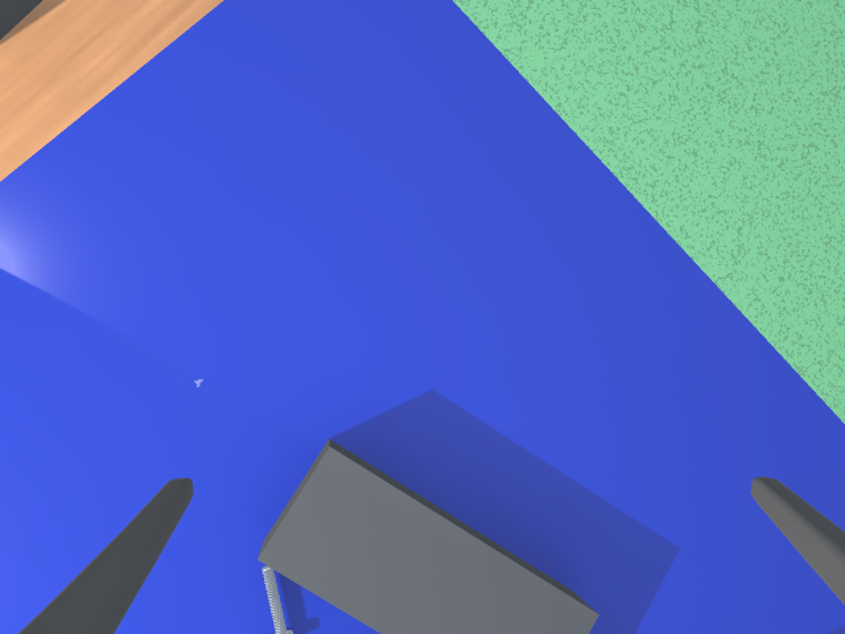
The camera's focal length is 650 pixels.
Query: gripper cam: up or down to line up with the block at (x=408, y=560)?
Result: down
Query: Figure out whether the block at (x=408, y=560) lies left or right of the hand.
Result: left
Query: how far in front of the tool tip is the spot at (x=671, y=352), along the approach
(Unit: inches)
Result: roughly 5.7 in
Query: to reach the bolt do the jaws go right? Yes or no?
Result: no
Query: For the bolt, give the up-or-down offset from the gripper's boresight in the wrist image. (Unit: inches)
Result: down 3.8 in
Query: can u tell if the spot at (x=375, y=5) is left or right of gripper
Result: left
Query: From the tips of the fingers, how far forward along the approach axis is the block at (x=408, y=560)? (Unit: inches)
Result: roughly 3.3 in
